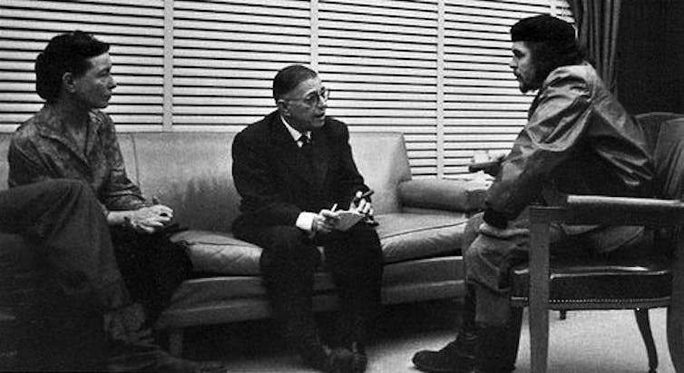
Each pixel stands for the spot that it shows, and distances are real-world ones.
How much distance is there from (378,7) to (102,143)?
2365 mm

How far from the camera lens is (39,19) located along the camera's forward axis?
4.28 m

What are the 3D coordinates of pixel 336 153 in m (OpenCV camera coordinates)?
(-0.03, -0.16, 4.12)

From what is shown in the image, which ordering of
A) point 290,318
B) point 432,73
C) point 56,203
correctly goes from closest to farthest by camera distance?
1. point 56,203
2. point 290,318
3. point 432,73

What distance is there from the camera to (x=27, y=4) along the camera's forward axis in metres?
4.23

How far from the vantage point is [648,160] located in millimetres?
3152

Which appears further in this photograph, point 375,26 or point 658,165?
point 375,26

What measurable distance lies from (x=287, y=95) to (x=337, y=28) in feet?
4.35

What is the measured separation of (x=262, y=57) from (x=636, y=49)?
319 centimetres

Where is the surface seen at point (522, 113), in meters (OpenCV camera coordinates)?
(1.33, -0.54, 6.14)

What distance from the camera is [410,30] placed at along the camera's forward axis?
5.47 metres

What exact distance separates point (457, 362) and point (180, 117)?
7.00 ft

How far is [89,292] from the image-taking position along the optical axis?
2893 millimetres

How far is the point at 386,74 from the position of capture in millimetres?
5395

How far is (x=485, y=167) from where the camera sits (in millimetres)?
3480

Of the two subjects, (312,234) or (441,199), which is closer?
(312,234)

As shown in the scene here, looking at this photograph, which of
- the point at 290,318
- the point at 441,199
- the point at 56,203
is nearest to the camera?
the point at 56,203

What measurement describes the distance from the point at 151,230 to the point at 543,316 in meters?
1.55

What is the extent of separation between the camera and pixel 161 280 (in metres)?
3.43

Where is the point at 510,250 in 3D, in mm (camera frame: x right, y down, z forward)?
(636, 244, 3146)

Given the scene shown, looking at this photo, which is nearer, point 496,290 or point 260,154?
point 496,290

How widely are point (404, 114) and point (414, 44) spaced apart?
1.54 ft

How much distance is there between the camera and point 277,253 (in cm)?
355
